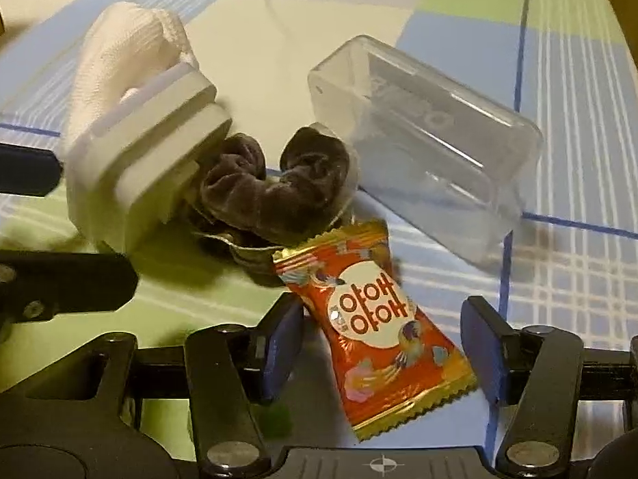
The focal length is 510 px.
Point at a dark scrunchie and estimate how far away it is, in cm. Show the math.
Position in the image: (286, 209)
Opposite edges: (216, 154), (334, 202)
Size in the image = √((334 − 216)² + (202 − 154)²) = 127 px
Physical size ≈ 4.6 cm
Depth = focal length × physical size ÷ size in the image = 510 × 4.6 ÷ 127 = 18.5 cm
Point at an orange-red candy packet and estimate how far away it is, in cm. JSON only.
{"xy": [396, 367], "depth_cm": 14.8}
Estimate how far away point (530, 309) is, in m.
0.177
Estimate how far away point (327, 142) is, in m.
0.188
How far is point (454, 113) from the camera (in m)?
0.172
